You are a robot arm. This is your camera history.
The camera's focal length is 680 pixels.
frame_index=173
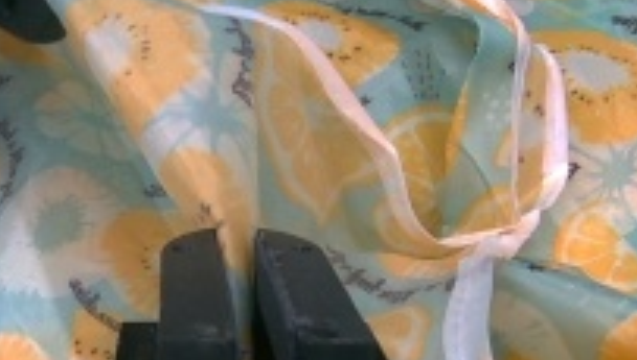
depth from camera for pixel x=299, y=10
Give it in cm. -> 23.2 cm.
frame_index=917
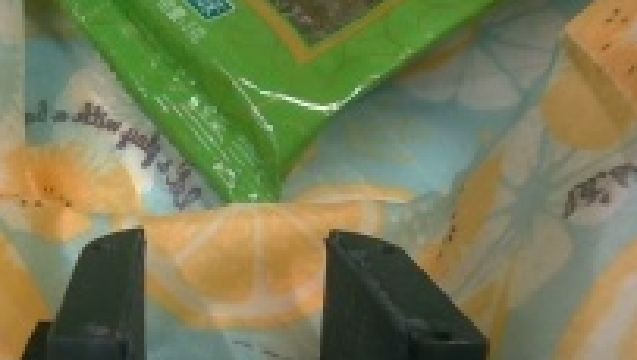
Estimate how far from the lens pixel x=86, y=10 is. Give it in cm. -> 13.8 cm.
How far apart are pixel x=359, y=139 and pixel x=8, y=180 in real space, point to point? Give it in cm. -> 7.0 cm.
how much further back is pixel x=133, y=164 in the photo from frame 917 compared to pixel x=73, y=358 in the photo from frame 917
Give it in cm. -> 6.6 cm.
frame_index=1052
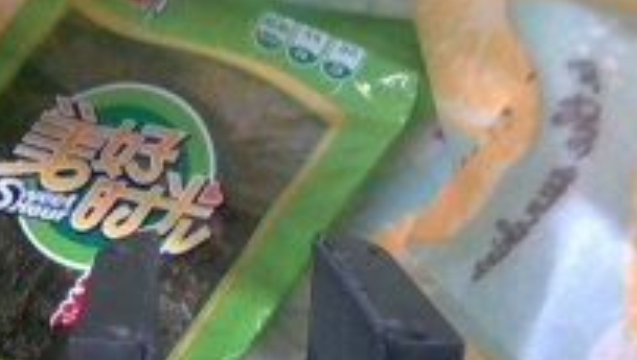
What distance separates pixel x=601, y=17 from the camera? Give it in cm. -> 9.4 cm.
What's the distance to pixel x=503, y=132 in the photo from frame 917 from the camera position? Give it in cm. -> 12.7 cm.
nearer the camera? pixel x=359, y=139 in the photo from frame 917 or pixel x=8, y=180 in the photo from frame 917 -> Pixel x=8, y=180 in the photo from frame 917.
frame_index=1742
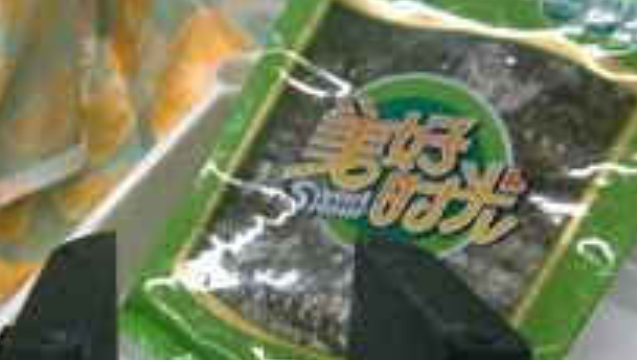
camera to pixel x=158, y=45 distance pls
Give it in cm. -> 24.5 cm.
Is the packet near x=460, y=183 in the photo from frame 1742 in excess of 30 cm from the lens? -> Nope.
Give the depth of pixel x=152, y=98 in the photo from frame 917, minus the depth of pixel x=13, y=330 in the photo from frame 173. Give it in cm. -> -3.6 cm.
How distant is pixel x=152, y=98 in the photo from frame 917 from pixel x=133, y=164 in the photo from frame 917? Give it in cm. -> 1.4 cm.
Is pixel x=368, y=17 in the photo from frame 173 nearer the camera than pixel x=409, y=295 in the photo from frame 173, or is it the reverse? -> Pixel x=409, y=295 in the photo from frame 173.
